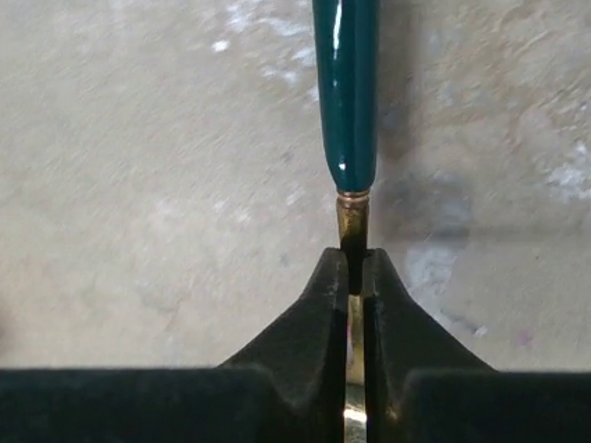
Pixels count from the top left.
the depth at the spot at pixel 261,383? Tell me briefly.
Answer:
3.7 centimeters from the camera.
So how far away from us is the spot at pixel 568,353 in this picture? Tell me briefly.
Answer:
Maybe 16.1 centimeters.
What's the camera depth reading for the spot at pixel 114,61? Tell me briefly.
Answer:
It's roughly 15.5 centimeters from the lens.
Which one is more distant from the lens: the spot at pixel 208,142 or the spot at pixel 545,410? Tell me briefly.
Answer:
I think the spot at pixel 208,142.
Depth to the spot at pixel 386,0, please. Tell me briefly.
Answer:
Roughly 13.0 centimeters from the viewpoint.
